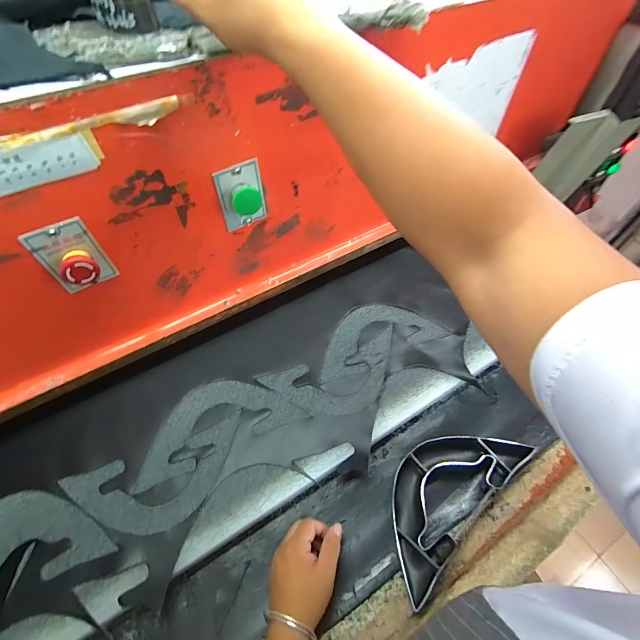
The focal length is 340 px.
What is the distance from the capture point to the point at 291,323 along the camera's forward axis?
2.059ft

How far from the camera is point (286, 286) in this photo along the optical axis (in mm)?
612

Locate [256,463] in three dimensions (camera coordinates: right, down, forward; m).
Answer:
(-0.091, 0.205, 0.492)

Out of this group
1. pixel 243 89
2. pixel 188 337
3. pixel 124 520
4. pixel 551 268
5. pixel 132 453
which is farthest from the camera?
pixel 188 337

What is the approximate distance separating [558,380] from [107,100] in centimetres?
41.9

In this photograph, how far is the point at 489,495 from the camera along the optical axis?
0.46 m

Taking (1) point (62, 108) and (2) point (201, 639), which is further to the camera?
(2) point (201, 639)

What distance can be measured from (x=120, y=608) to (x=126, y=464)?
0.537 ft

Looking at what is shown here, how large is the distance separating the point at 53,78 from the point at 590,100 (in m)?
0.99

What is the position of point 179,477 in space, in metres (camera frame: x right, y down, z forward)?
(-0.199, 0.223, 0.485)

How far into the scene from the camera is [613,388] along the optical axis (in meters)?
0.16

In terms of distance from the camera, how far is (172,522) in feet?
1.49

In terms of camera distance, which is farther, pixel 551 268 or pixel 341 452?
pixel 341 452

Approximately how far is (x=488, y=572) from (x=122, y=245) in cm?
59.2

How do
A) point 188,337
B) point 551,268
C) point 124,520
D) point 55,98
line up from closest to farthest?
point 551,268, point 55,98, point 124,520, point 188,337

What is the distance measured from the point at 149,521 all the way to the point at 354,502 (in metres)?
0.28

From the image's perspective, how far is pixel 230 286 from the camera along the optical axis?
57.6 cm

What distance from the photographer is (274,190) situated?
484 mm

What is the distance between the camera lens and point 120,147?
1.134 ft

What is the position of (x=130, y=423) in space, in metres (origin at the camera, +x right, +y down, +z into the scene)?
(-0.294, 0.160, 0.532)

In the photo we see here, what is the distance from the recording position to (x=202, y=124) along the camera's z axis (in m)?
0.37

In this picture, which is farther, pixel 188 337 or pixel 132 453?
pixel 188 337

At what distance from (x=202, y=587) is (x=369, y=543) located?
0.725 ft
